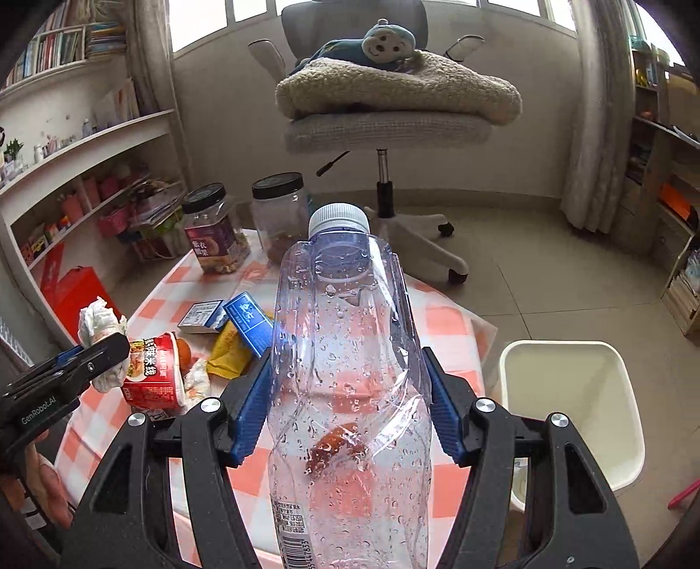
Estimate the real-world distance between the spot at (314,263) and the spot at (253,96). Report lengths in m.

1.338 meters.

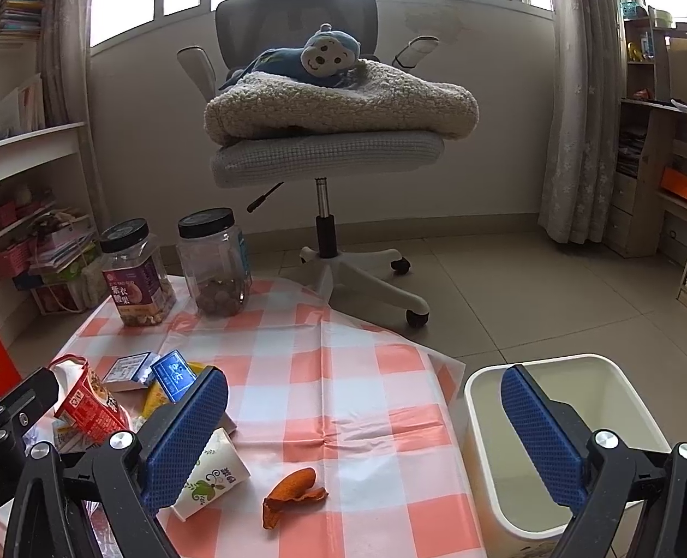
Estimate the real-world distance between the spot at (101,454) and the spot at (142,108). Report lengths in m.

1.508 meters.

